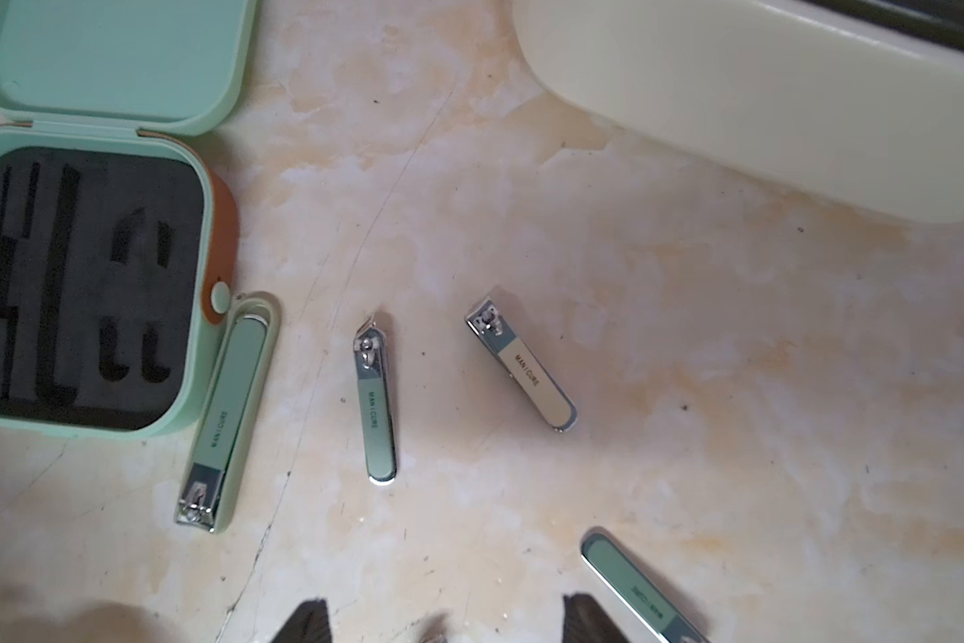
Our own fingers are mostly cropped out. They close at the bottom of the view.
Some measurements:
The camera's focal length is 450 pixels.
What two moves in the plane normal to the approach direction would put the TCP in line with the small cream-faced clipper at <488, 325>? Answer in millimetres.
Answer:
20 mm right, 25 mm up
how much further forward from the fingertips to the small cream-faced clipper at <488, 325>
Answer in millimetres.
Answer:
around 112 mm
